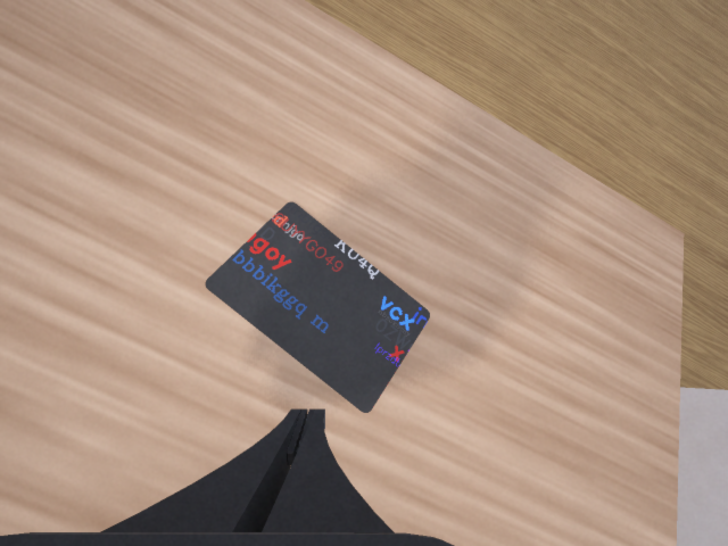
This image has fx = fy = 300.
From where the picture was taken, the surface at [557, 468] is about 5.4in away.
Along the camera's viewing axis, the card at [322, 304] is 5.2in out.
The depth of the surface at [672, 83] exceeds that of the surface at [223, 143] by 55.2in.
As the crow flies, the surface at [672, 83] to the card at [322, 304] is 92.5in.
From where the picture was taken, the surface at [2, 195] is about 4.5in away.
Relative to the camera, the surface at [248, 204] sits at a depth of 5.4in.
